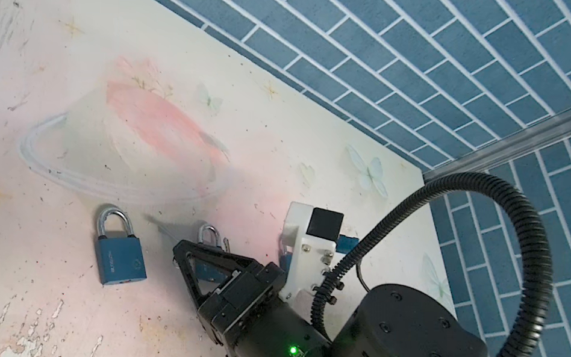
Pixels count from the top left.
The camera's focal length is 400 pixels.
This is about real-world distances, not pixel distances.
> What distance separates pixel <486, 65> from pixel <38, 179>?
I'd say 71.0 cm.
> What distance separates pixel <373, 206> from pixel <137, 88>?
I'd say 47.8 cm.
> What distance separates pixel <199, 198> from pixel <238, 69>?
I'd say 24.4 cm.
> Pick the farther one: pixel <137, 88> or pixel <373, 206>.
pixel <373, 206>
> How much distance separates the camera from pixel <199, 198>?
That's 47.2 cm.
